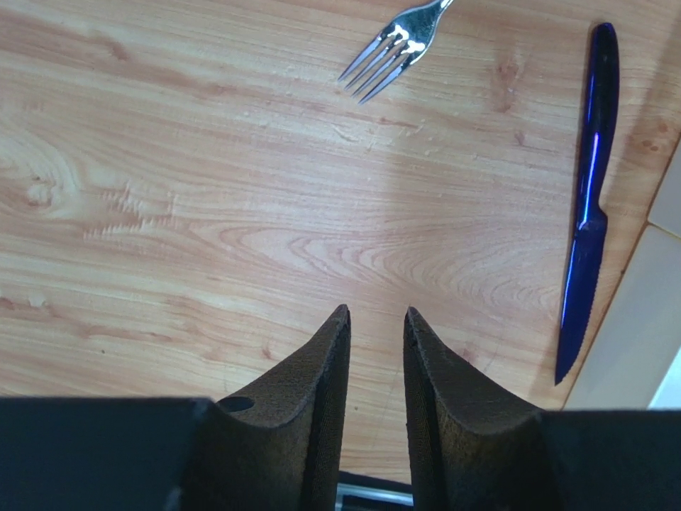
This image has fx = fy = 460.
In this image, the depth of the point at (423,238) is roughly 27.6 cm.
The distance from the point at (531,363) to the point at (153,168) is 26.7 cm.
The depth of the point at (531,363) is 29.6 cm.
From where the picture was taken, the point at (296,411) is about 6.9 cm away.
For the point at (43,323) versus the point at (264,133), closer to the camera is the point at (264,133).
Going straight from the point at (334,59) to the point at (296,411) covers 22.1 cm.
